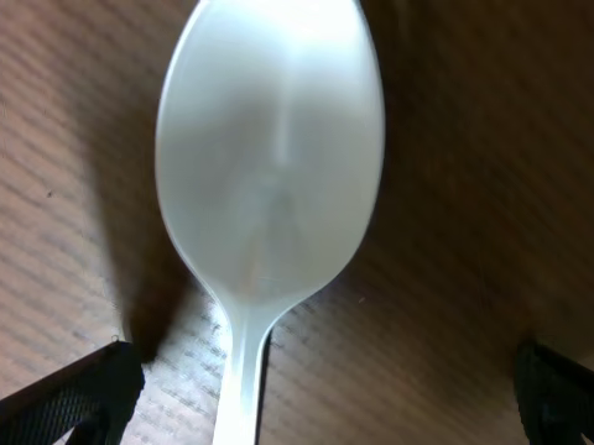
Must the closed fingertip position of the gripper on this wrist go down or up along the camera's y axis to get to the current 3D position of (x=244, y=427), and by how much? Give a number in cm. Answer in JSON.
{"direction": "down", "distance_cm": 1.9}

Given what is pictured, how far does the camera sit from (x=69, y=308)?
96 mm

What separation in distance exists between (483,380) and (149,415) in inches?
3.42

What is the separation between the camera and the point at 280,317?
93 mm

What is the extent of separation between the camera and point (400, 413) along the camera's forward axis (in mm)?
102

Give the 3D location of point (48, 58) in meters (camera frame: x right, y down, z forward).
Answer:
(-0.044, -0.029, 0.075)

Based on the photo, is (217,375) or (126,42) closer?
(126,42)

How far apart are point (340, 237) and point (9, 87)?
0.222 feet

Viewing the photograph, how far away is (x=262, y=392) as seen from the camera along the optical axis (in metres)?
0.102

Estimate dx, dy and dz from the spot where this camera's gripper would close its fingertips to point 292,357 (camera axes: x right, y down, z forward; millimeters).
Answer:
(-6, -1, 2)

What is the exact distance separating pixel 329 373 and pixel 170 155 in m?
0.064

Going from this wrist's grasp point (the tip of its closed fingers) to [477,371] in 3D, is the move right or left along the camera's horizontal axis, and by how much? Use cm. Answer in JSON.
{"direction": "right", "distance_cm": 3.9}

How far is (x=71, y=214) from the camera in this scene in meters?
0.087

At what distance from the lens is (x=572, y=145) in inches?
2.86

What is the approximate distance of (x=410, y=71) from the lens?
0.230 feet

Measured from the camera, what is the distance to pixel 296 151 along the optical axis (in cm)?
7.2

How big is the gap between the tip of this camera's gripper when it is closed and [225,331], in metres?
0.023

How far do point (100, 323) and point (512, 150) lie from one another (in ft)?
0.321

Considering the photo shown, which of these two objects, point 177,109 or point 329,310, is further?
point 329,310

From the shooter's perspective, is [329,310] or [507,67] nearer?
[507,67]

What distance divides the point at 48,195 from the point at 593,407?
0.362 feet

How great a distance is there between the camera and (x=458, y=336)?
0.300 feet

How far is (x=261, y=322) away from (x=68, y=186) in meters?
0.049

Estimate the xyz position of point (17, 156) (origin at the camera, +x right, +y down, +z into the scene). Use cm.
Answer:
(-5.5, -1.3, 8.2)

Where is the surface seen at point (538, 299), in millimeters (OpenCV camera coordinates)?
(54, 17, 86)
